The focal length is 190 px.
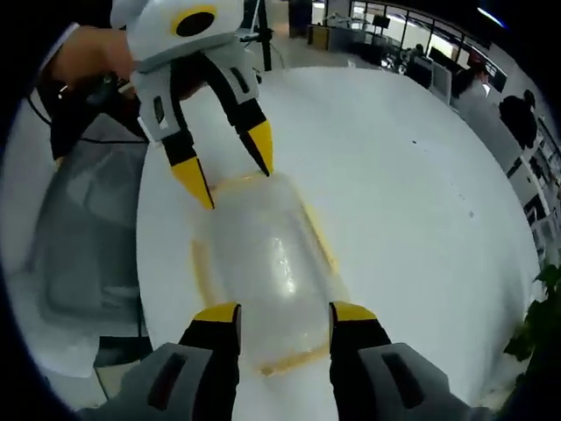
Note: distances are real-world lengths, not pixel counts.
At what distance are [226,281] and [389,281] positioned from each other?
208mm

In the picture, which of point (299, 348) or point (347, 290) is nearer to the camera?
point (299, 348)

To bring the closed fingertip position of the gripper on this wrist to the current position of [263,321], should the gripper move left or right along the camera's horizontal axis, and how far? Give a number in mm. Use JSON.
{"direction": "left", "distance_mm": 34}

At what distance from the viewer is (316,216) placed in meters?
0.248

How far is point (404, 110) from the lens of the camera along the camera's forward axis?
1.339 ft

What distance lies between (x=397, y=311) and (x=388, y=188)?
7.55 inches

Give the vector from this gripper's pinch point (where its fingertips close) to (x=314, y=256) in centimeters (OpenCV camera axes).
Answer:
(2.7, -0.5, 9.6)

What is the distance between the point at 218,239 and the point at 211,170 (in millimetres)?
127

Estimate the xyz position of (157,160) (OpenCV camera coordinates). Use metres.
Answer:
(-0.271, -0.121, 0.320)

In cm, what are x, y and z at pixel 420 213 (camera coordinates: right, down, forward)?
(22.6, -0.4, 24.5)

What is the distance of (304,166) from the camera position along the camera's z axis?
0.290m

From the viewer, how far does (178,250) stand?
230mm

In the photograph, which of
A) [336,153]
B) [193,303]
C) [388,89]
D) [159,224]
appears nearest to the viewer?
[193,303]

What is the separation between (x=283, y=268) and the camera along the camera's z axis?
21.8cm

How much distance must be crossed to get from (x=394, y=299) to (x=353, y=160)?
0.231 m

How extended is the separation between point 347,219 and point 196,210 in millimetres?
219

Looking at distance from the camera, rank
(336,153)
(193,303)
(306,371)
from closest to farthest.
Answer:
1. (306,371)
2. (193,303)
3. (336,153)

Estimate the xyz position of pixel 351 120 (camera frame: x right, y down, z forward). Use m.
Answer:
(0.154, -0.214, 0.356)

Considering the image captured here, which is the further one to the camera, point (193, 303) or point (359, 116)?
point (359, 116)

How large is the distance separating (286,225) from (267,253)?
4.4cm

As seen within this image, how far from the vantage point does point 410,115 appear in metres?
0.396

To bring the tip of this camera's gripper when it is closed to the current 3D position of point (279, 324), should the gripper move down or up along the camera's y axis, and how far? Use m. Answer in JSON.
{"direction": "down", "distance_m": 0.070}

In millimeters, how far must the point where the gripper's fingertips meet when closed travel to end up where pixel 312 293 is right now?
86

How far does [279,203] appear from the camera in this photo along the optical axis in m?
0.259

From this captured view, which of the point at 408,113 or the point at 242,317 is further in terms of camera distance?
the point at 408,113

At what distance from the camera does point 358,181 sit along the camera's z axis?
27.5 centimetres

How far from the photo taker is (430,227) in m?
0.233
